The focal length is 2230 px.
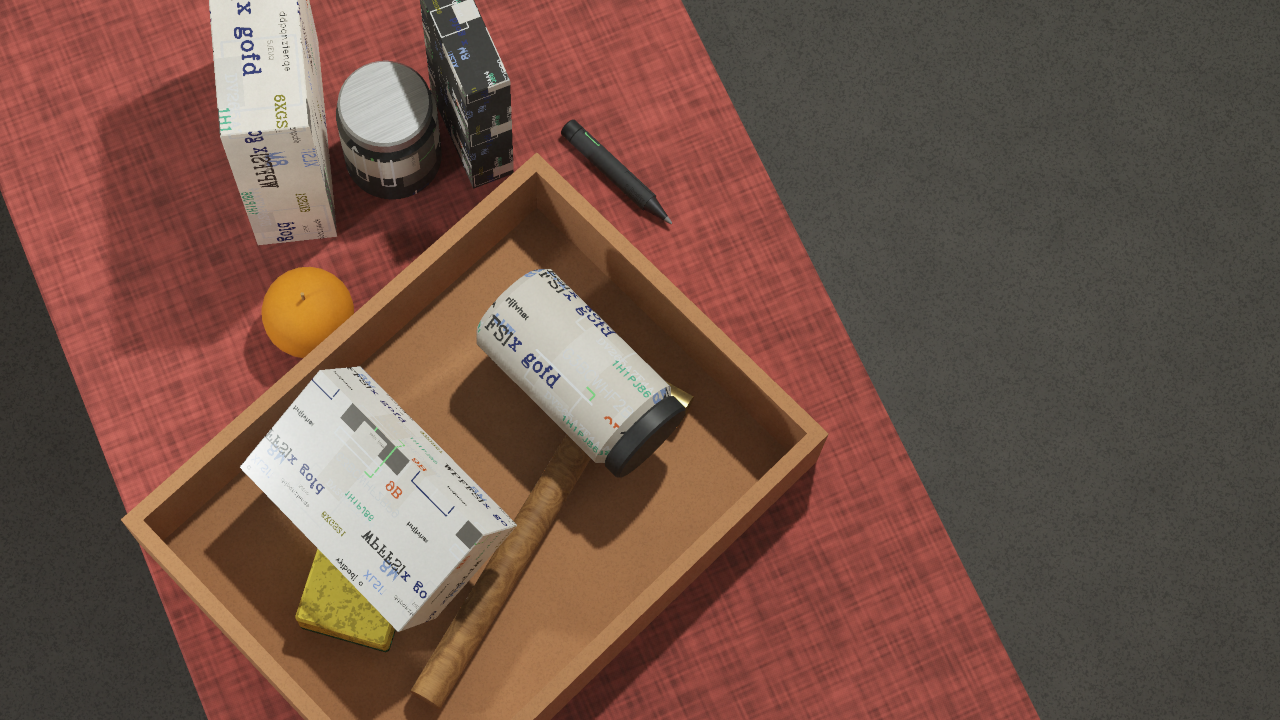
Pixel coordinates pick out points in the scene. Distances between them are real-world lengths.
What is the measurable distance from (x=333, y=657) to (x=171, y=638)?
2.161 ft

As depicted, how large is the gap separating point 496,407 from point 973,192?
34.96 inches

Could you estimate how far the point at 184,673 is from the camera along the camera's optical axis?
2199 millimetres

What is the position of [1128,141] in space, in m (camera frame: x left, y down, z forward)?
(-0.528, -0.236, 2.414)

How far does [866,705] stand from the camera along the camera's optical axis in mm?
1608

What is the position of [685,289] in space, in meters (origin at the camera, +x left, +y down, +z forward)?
(-0.035, -0.054, 1.700)

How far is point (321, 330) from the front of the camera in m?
1.623

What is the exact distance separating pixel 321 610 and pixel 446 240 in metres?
0.281

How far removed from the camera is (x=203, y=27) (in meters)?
1.751

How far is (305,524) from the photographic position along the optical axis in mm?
1546

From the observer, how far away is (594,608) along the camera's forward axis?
1.619 metres

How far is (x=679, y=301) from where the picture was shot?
1.617 meters

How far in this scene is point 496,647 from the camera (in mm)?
1607

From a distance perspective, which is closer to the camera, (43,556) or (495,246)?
(495,246)

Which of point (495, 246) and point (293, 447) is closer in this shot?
point (293, 447)

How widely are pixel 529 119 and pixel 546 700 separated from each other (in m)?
0.471

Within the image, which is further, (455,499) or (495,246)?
(495,246)
